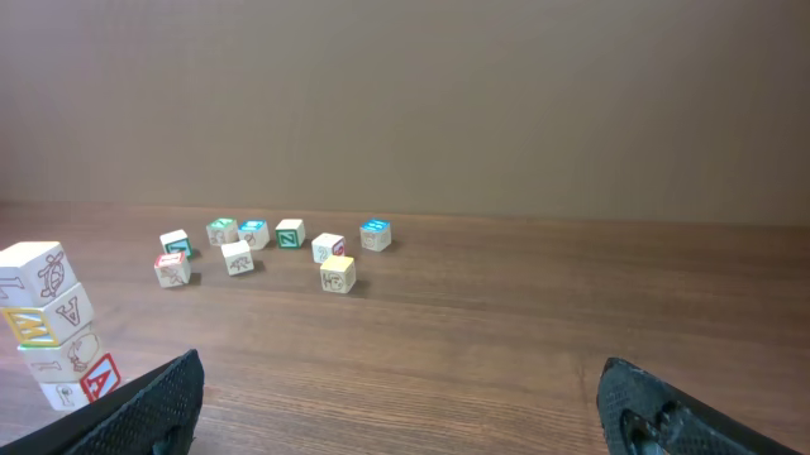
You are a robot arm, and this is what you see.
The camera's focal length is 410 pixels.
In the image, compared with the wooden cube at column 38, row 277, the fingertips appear lower.
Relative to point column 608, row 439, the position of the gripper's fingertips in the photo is higher.
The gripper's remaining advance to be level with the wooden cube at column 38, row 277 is 13.9 cm.
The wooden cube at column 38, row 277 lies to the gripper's left.
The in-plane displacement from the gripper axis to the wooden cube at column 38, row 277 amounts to 22.2 cm to the left and 6.0 cm down.
